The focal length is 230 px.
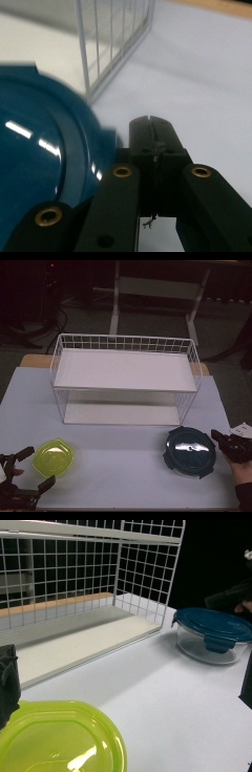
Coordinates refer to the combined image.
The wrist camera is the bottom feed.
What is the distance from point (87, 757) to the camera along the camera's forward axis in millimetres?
161

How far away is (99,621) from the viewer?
0.50 m

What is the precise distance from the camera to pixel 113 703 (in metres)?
0.30

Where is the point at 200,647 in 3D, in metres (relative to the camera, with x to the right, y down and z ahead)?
(0.141, 0.003, 0.447)

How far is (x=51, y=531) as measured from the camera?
23.8 cm

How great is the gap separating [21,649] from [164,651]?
10.28 inches

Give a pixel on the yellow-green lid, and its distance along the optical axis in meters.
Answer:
(54,741), 0.170 meters

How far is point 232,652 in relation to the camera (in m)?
0.44

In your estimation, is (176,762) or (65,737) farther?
(176,762)

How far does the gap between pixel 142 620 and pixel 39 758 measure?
1.399ft

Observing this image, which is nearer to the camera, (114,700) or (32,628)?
(114,700)

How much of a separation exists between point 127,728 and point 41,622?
11.58 inches

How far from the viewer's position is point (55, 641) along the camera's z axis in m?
0.40

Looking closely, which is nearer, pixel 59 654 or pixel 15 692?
pixel 15 692

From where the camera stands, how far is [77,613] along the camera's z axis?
20.65 inches

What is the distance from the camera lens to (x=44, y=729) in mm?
178

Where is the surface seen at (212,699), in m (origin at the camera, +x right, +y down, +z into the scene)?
(0.126, 0.078, 0.342)

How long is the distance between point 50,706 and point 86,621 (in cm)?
31.7
